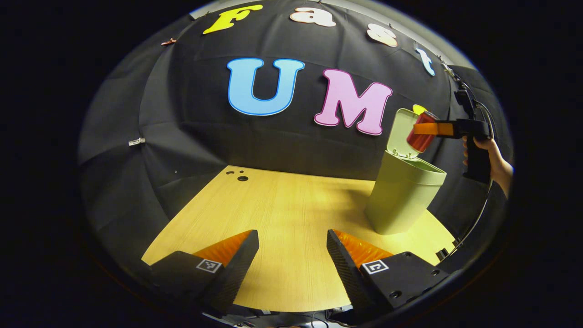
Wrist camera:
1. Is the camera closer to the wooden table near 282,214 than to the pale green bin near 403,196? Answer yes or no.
No.
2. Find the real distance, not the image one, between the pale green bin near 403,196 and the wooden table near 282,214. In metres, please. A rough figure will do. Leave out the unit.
0.40
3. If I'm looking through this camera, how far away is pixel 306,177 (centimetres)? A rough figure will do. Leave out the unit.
79
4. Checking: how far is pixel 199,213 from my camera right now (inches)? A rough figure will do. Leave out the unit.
16
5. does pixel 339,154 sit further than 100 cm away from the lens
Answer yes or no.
No.
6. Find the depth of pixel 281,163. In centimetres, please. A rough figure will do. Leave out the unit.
75
